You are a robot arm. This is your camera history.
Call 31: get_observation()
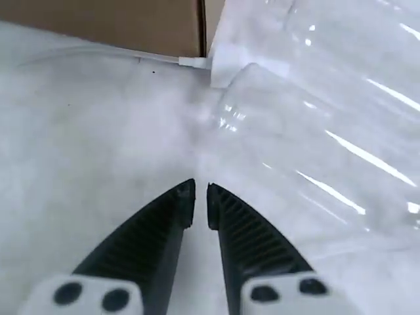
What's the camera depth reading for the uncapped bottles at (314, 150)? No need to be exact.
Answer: approximately 16 cm
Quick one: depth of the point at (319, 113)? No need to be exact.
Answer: approximately 16 cm
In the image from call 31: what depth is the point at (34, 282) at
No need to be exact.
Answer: approximately 14 cm
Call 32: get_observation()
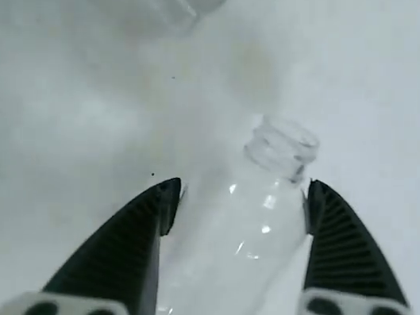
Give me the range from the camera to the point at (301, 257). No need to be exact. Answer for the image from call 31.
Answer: approximately 9 cm
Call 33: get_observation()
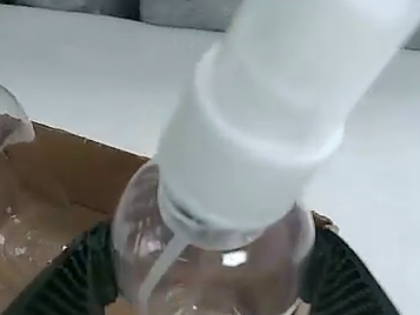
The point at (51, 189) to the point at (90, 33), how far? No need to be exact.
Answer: approximately 14 cm
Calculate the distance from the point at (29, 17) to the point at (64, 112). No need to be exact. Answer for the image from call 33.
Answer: approximately 9 cm
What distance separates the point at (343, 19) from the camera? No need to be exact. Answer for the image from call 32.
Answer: approximately 14 cm
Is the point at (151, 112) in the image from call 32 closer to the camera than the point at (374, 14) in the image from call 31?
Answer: yes
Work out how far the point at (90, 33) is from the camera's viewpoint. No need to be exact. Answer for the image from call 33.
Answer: approximately 34 cm
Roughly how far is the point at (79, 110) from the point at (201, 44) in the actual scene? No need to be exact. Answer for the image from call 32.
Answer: approximately 6 cm
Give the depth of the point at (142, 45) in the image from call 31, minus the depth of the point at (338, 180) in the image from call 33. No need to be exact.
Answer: -10 cm
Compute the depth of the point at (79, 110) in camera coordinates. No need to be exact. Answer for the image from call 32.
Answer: approximately 15 cm
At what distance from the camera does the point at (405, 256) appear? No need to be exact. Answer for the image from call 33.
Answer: approximately 24 cm
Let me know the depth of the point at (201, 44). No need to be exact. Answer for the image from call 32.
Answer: approximately 14 cm
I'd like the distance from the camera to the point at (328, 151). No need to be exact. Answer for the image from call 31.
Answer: approximately 16 cm
